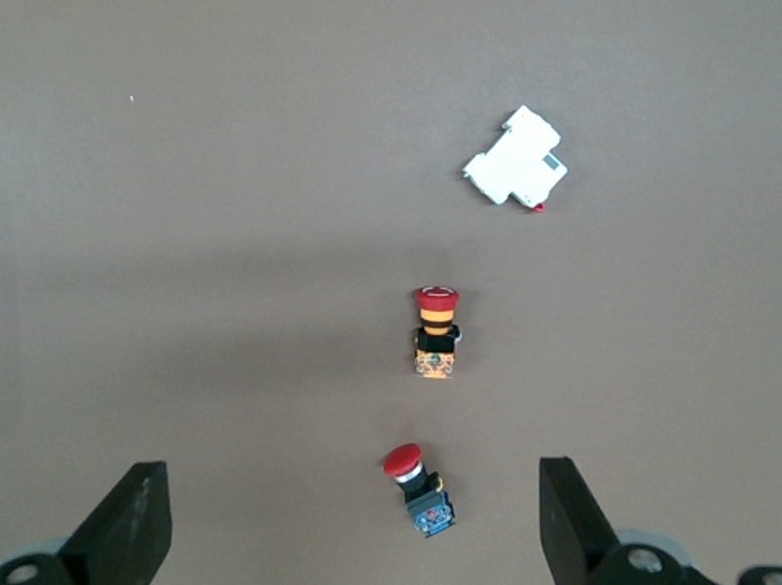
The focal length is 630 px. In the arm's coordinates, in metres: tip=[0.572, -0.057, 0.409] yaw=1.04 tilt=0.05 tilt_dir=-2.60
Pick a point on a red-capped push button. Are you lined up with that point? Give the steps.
Red-capped push button: pixel (418, 491)
Where the gripper would land: (401, 265)
Gap right in the image ≈ 0.013 m
Gap up in the image ≈ -0.207 m
Image right, in the arm's axes = (cos(yaw), sin(yaw)) = (cos(1.04), sin(1.04)) = (0.506, 0.862)
Image up, in the arm's axes = (-sin(yaw), cos(yaw)) = (-0.862, 0.506)
Move = gap right × image right + gap up × image up = 0.013 × (0.506, 0.862) + (-0.207) × (-0.862, 0.506) = (0.185, -0.094) m
New position = tip + move = (0.572, -0.057) + (0.185, -0.094) = (0.757, -0.151) m
Distance to move = √(0.185² + (-0.094)²) = 0.208 m
Lined up (within 0.02 m)? 0.208 ≥ 0.02, so no
